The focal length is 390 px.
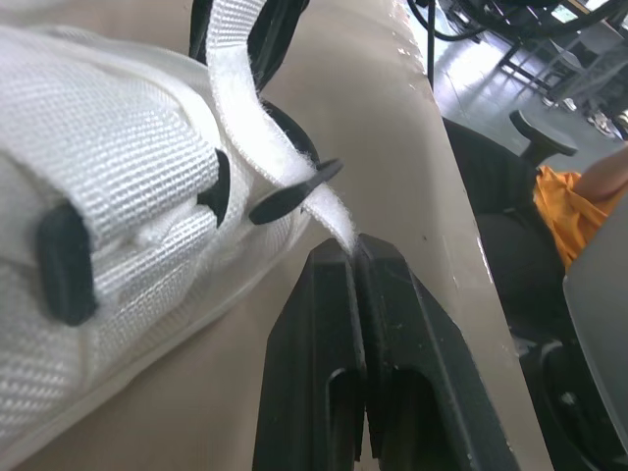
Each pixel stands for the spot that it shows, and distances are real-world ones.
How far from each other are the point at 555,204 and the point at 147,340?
36.99 inches

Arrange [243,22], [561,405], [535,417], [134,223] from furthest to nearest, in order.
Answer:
[561,405], [535,417], [243,22], [134,223]

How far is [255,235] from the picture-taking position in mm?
94

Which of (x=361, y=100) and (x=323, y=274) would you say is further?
(x=361, y=100)

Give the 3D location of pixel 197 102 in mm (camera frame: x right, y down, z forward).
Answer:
(-24, -27, 79)

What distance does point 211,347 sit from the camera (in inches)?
4.21

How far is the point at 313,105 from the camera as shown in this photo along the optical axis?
0.699 ft

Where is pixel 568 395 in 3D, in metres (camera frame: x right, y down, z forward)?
(0.153, 0.098, 0.232)

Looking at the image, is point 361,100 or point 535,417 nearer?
point 535,417

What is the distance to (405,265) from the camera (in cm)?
7.7

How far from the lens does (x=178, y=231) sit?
68mm

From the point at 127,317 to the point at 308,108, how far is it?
167 millimetres

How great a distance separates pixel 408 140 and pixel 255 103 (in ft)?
0.558

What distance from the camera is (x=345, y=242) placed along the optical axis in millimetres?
87

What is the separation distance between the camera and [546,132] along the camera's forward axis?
35.24 inches

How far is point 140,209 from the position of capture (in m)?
0.060

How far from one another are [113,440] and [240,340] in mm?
39

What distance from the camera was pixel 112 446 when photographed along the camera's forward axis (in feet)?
0.278

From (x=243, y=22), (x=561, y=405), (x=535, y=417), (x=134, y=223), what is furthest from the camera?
(x=561, y=405)

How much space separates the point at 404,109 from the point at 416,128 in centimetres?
1.8

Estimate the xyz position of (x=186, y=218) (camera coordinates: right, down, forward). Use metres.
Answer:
(-0.023, -0.003, 0.069)

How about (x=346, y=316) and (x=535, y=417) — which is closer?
(x=346, y=316)

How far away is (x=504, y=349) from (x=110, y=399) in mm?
152
